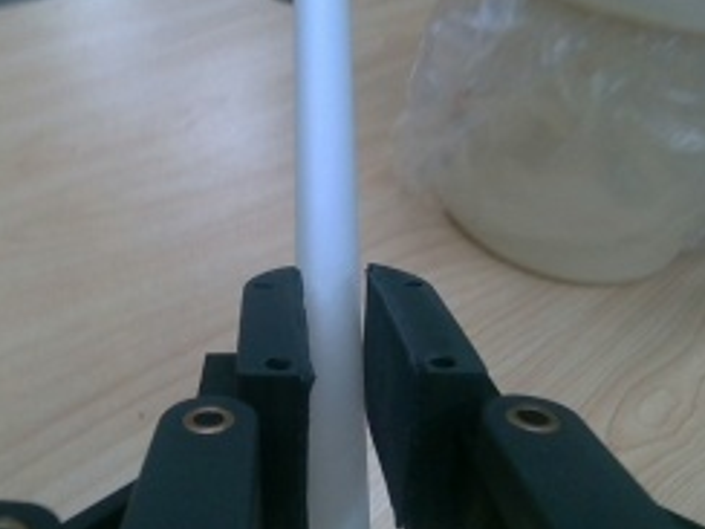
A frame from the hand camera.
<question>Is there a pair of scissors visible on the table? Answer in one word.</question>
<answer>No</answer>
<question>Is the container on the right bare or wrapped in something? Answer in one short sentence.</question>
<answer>It is wrapped in clear plastic.</answer>
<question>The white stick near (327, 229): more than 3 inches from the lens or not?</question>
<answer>yes</answer>
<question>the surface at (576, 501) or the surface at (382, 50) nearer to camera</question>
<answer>the surface at (576, 501)</answer>
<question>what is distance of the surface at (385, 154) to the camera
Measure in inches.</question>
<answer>14.4 inches</answer>
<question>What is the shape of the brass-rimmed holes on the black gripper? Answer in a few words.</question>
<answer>Round</answer>
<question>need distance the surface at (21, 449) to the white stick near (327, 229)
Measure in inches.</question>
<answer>6.7 inches</answer>
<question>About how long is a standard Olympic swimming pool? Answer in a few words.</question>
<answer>About 50 metres</answer>
